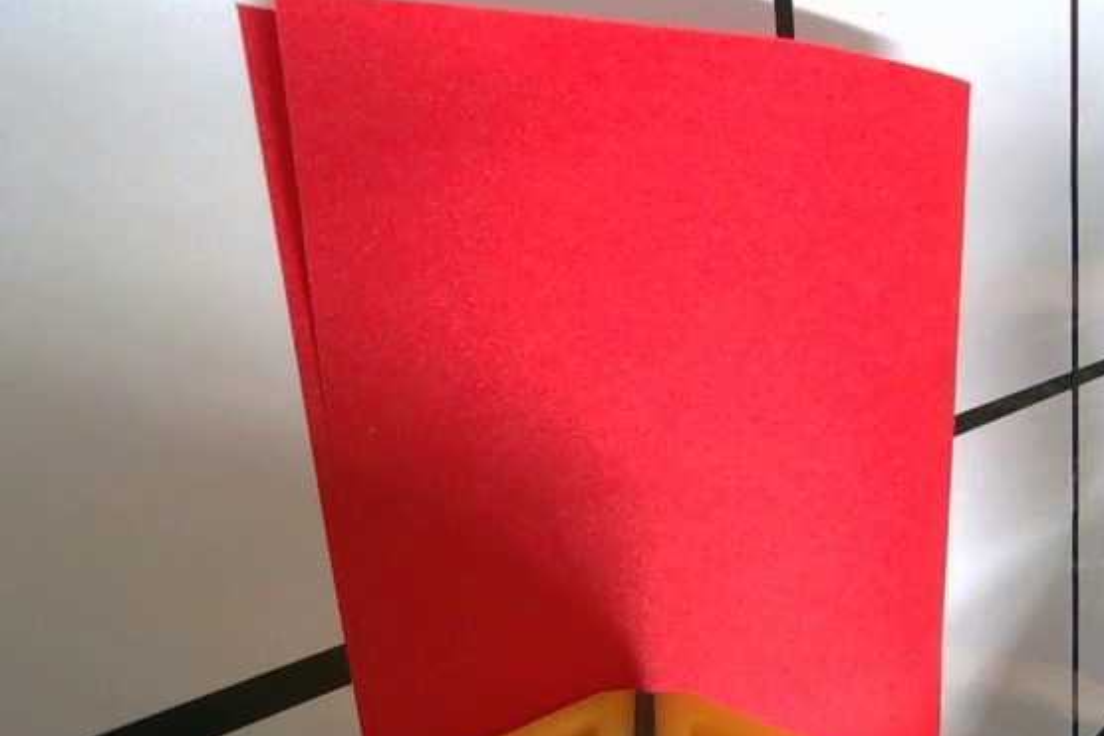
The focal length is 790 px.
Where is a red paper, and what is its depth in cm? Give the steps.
Location: (624, 276)
Endpoints: (580, 697), (606, 25)
Apparent span = √((606 - 580)² + (697 - 25)²) = 673 px
True span ≈ 6.8 cm
Depth = focal length · true span / apparent span = 790 · 6.8 / 673 = 8.0 cm
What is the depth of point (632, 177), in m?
0.08
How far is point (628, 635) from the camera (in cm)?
8.7
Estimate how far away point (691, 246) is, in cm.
8.5
